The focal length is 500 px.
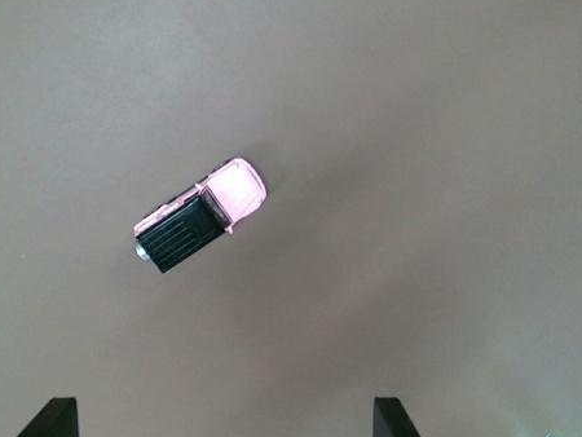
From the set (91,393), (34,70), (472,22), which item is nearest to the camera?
(34,70)

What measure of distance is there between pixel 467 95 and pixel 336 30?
0.142 metres

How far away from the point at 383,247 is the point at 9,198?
14.48 inches

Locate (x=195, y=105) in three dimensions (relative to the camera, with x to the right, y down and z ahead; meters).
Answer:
(-0.088, -0.105, 0.460)

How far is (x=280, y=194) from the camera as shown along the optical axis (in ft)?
1.612

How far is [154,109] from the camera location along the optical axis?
45.5 centimetres

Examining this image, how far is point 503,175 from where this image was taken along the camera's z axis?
0.518 m

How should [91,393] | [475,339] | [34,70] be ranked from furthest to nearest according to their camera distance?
1. [475,339]
2. [91,393]
3. [34,70]

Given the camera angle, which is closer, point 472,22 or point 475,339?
point 472,22

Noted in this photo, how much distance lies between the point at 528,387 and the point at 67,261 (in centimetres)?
52.1

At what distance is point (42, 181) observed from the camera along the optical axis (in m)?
0.455

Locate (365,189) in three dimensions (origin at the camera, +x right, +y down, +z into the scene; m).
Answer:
(0.073, -0.029, 0.502)

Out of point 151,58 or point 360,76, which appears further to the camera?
point 360,76

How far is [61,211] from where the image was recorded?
46.5cm

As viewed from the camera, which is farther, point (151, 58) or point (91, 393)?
point (91, 393)

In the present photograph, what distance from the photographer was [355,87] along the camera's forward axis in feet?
1.564

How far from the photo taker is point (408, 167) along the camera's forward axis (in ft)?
1.649

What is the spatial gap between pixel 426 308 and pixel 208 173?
0.269 meters

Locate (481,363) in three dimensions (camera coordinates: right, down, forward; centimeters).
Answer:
(21.1, 16.1, 56.8)

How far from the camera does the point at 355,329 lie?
0.537m

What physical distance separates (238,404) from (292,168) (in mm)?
261

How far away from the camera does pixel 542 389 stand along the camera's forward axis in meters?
0.588

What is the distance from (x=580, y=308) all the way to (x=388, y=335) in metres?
0.216
